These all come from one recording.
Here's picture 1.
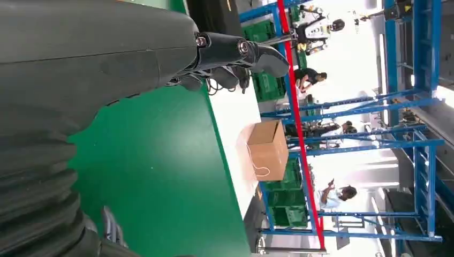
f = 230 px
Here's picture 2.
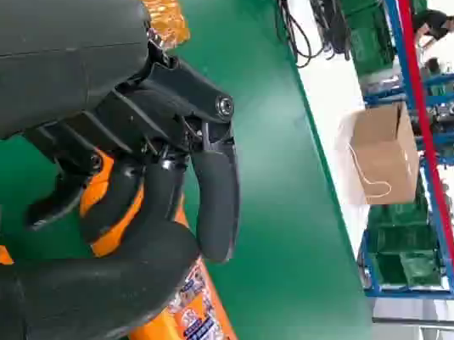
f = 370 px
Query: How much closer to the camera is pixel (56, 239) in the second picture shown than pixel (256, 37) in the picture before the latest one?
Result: 2.15 m
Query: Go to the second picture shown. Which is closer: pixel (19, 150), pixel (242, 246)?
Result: pixel (19, 150)
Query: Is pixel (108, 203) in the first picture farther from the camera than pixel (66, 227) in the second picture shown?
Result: yep
